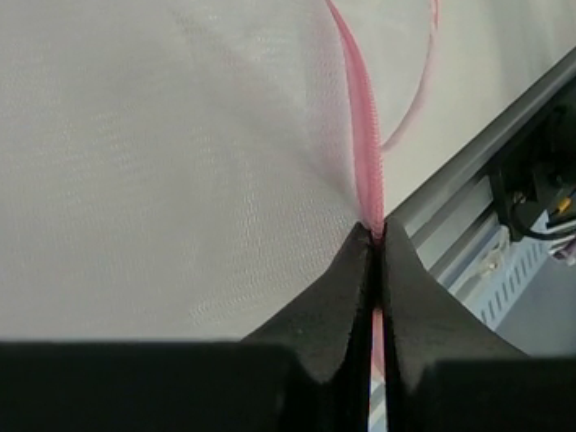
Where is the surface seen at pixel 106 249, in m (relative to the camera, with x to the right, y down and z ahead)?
(-0.063, 0.011, 0.239)

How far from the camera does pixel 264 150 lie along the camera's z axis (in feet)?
0.878

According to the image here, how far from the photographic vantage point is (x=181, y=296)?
257mm

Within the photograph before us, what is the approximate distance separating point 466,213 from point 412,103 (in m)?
0.096

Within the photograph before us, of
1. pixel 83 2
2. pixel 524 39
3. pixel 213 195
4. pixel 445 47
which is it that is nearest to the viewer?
pixel 83 2

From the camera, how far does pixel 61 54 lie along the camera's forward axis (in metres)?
0.220

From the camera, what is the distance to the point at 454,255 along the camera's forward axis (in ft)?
1.388

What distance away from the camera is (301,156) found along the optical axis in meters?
0.277

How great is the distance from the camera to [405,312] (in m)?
0.090

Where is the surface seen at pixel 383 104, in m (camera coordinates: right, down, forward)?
(0.054, -0.064, 0.358)

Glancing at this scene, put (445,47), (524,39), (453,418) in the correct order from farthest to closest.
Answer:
1. (524,39)
2. (445,47)
3. (453,418)

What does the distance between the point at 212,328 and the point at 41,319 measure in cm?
6.4

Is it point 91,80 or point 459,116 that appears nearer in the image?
point 91,80

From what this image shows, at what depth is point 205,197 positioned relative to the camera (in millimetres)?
258

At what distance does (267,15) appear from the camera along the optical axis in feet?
0.864

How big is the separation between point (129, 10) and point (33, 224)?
81 millimetres

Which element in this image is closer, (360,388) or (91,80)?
(360,388)

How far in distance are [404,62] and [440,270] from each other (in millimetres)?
138

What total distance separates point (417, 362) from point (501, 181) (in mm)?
397

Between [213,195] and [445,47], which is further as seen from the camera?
[445,47]

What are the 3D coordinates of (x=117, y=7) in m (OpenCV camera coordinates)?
(-0.060, -0.074, 0.228)

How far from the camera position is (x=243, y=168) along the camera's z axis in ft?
0.867

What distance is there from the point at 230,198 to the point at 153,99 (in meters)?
0.049
